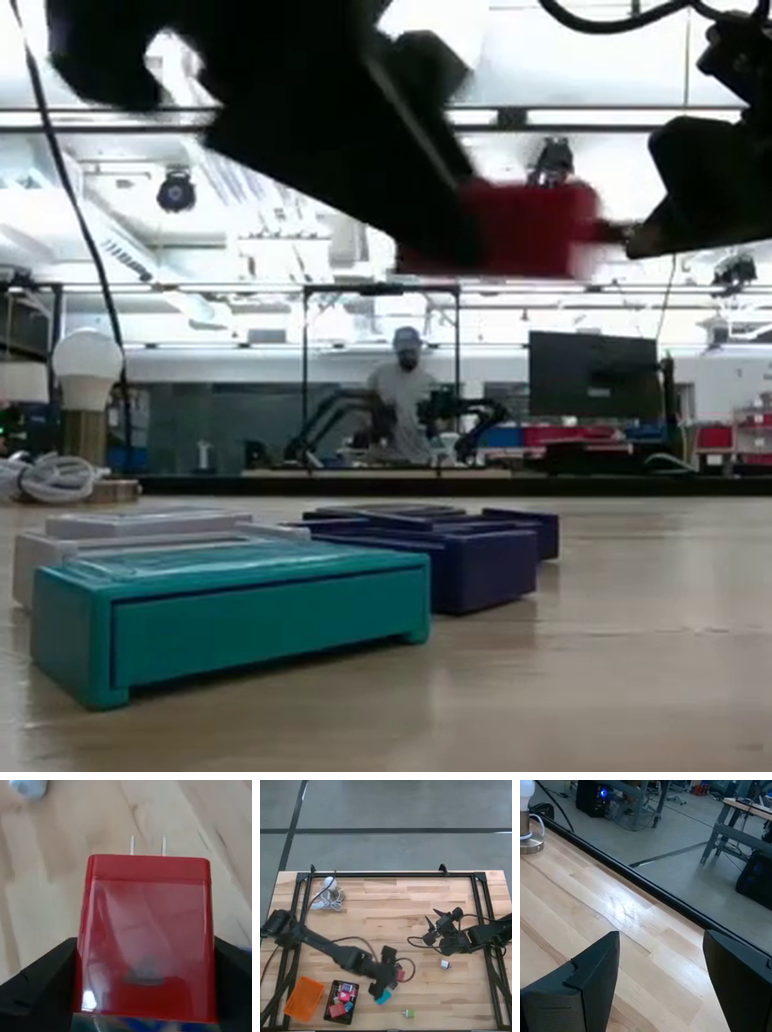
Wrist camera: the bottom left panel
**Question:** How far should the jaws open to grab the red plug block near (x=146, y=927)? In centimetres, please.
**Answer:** 4.3 centimetres.

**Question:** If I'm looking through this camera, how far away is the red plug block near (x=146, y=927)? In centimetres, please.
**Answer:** 9.1 centimetres.

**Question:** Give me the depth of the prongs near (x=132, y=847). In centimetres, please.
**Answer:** 22.5 centimetres.

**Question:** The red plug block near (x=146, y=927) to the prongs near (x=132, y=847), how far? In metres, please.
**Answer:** 0.143 metres.

